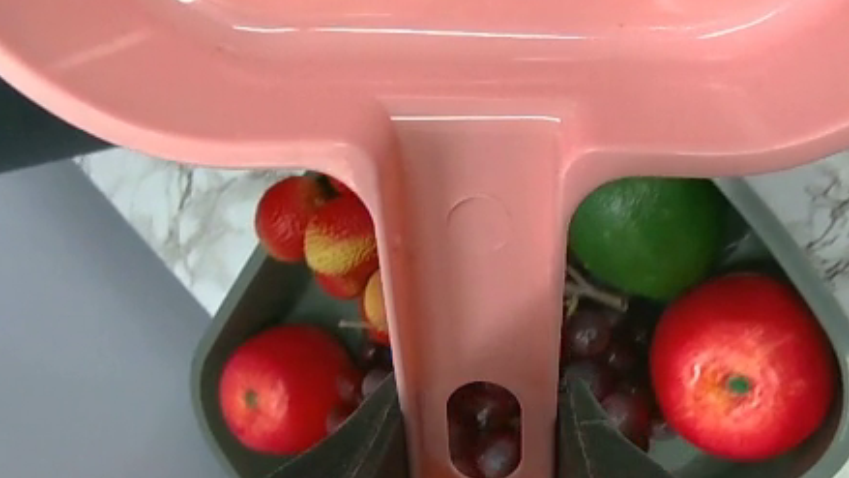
Which way should I slide the picture under the crop box to centre the red apple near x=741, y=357, right or left?
left
Once the picture is given a quarter turn to the left, is the pink dustpan positioned higher or lower than the red apple?
lower
Scanning the photo from the right edge inward, does the lime show up earlier than the pink dustpan?
yes
For the quickest grab of the lime, should the gripper parked at the left or right edge of the picture be used?
right
Would the camera flash's light be weaker by the time it reached the pink dustpan than at the lime?
no
At a constant speed, which of the pink dustpan or the red apple would the camera reach later if heading straight for it?
the red apple
